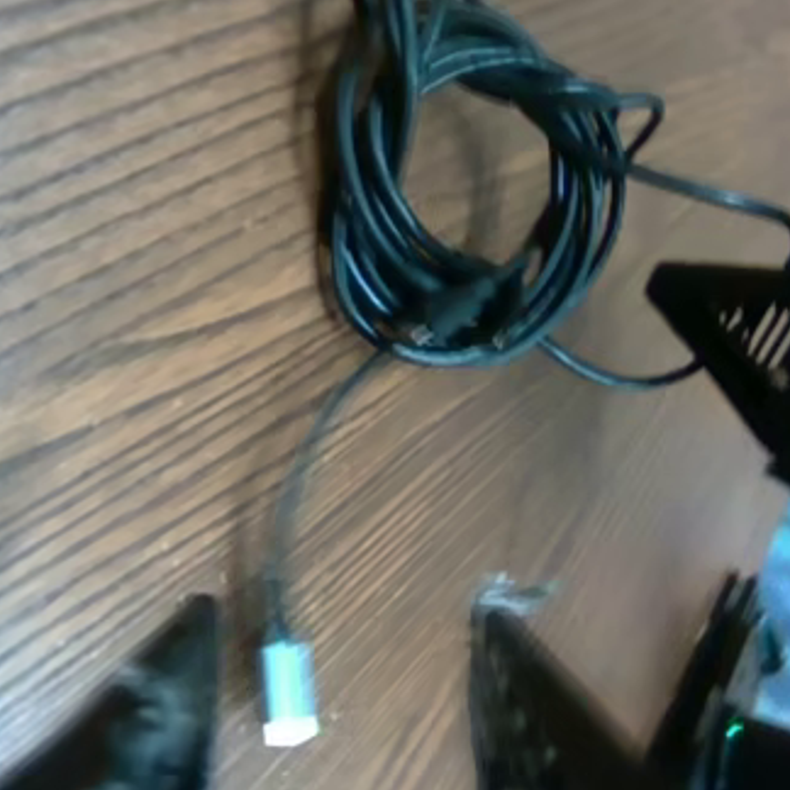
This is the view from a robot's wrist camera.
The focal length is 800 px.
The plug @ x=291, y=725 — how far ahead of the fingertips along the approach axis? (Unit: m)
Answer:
0.07 metres in the pointing direction.
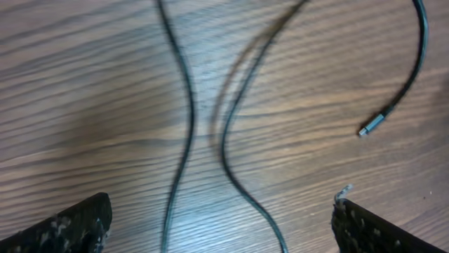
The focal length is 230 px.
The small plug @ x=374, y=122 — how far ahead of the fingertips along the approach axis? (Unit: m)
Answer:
0.13 metres in the pointing direction.
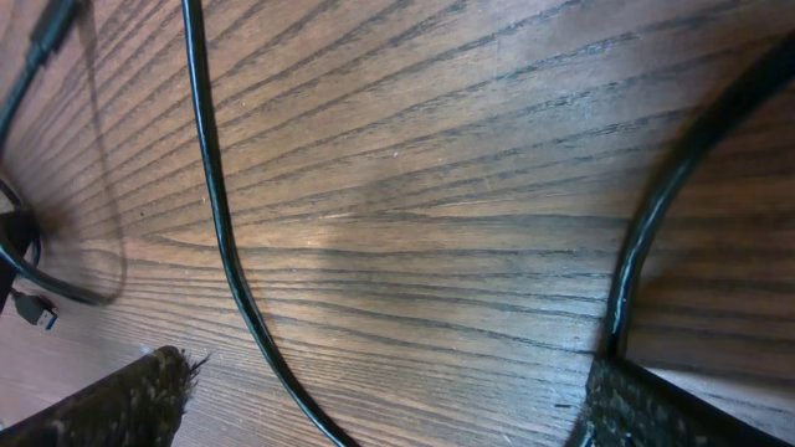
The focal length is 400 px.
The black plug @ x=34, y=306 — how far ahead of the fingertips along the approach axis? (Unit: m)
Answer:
0.19 metres in the pointing direction.
